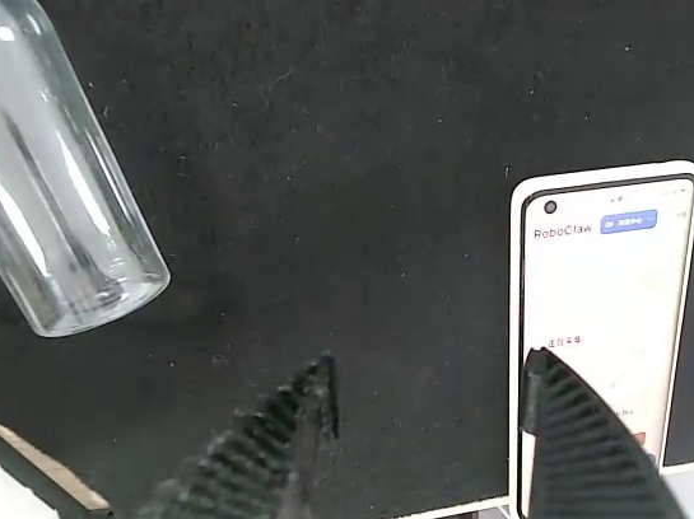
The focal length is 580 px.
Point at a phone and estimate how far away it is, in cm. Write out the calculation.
Position in the image: (605, 331)
Endpoints: (510, 340), (679, 341)
Apparent size = √((679 - 510)² + (341 - 340)²) = 169 px
Actual size ≈ 7.3 cm
Depth = focal length · actual size / apparent size = 580 · 7.3 / 169 = 25.1 cm
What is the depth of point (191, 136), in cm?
18.5
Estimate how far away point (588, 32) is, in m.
0.193
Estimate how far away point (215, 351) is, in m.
0.214
